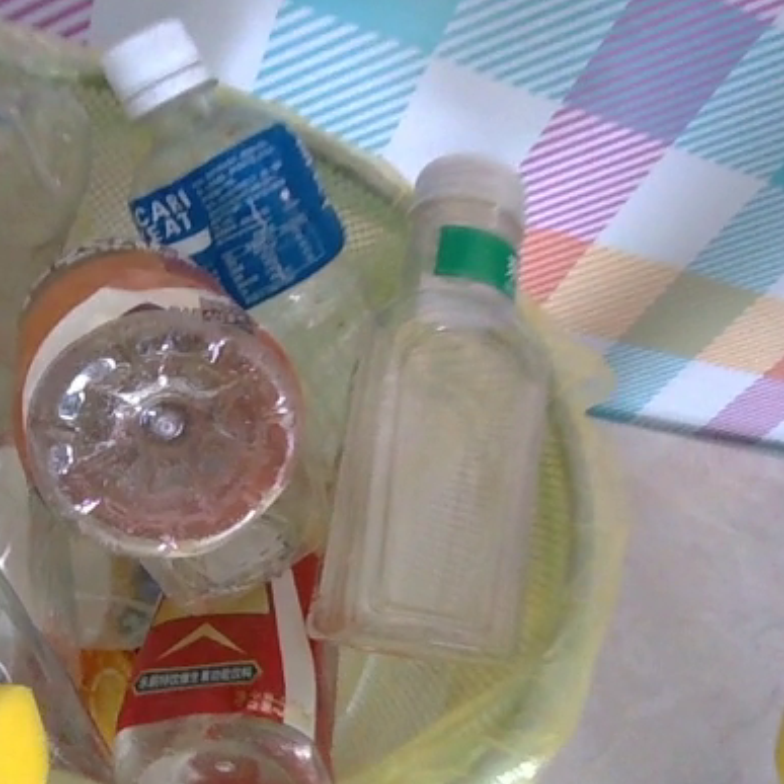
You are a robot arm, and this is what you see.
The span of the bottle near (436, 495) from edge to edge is 58 mm.
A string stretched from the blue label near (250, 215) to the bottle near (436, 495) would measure 109 mm.
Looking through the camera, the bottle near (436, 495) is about 223 mm away.
